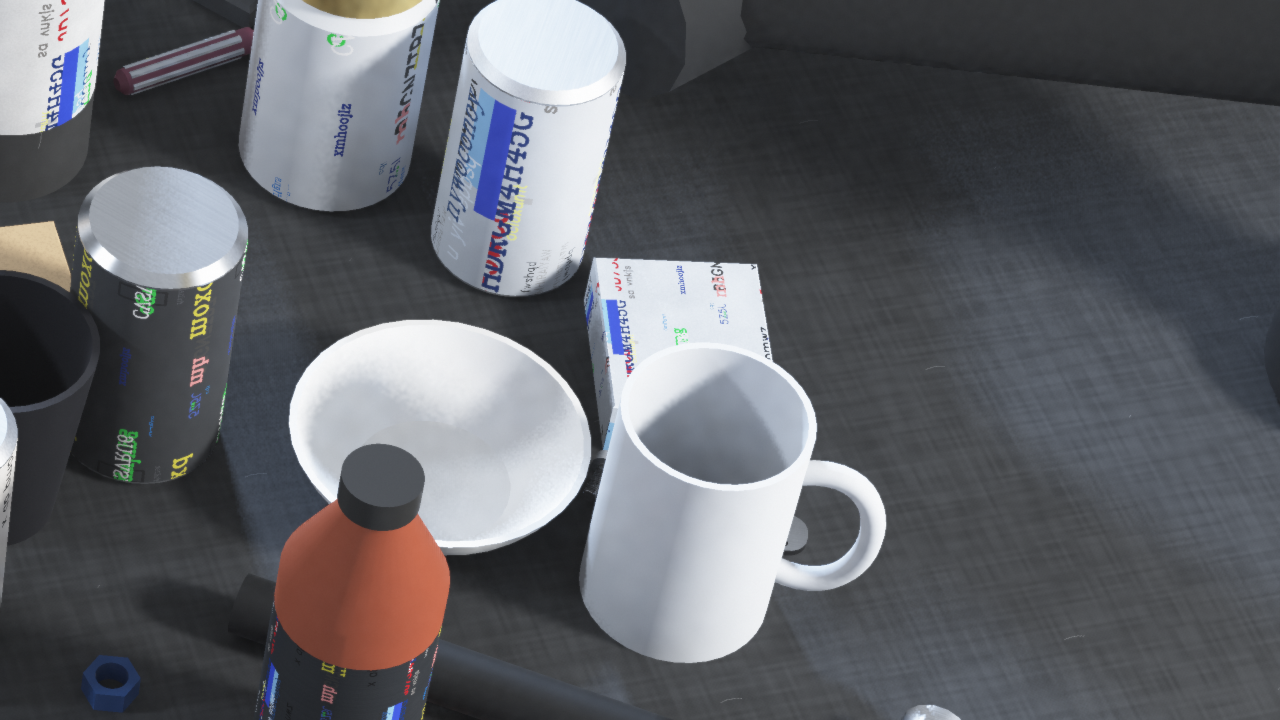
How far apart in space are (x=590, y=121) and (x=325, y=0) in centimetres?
11.9

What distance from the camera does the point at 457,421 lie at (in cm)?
189.4

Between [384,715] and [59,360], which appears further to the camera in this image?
[59,360]

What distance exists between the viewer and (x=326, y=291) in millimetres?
1939

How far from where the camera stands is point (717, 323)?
6.316 ft

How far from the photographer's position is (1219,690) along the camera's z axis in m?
1.87

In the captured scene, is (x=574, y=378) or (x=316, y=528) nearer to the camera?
(x=316, y=528)

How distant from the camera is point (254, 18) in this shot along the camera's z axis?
2037mm

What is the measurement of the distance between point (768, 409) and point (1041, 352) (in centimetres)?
20.7

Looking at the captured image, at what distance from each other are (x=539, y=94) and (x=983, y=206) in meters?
0.26

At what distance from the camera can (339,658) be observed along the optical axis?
65.46 inches

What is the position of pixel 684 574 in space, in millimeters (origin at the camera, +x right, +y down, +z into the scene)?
(17, 84, 1794)

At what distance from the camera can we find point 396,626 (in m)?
1.66

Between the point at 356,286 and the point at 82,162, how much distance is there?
5.15 inches

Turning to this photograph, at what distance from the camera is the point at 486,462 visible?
1.88 m

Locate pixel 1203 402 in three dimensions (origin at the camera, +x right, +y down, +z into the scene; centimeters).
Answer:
(24.2, 1.8, 198.0)

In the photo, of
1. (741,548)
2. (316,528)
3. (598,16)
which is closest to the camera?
(316,528)
